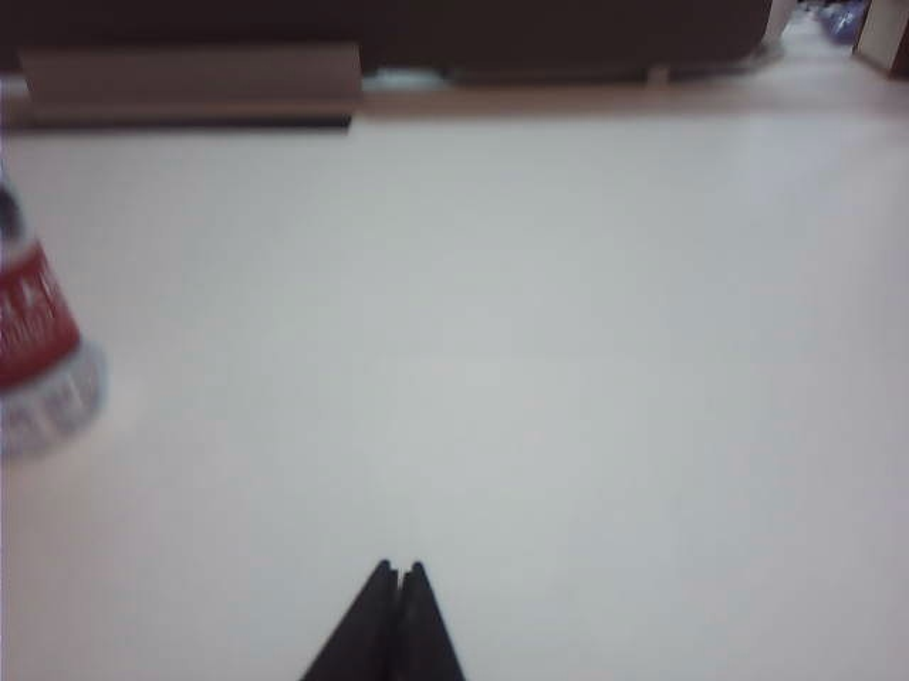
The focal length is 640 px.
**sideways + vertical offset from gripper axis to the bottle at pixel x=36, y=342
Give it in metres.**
Left 0.172 m, then down 0.061 m.

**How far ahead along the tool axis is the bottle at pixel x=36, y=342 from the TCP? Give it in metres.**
Roughly 0.163 m.

